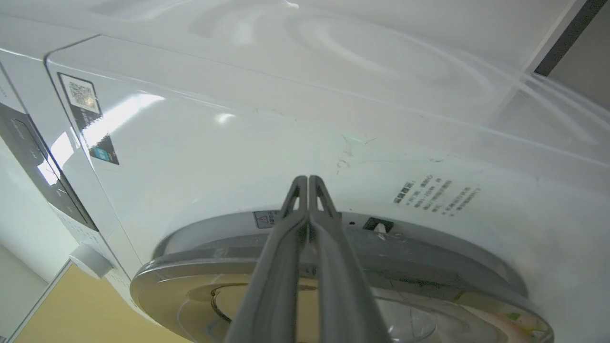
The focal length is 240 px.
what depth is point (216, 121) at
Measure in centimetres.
13.2 cm

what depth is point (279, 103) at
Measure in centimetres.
13.0 cm

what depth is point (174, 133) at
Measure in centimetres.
14.1 cm

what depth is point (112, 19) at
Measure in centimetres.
18.1 cm

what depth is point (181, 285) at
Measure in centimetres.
20.3 cm

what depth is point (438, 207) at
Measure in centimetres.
15.8 cm

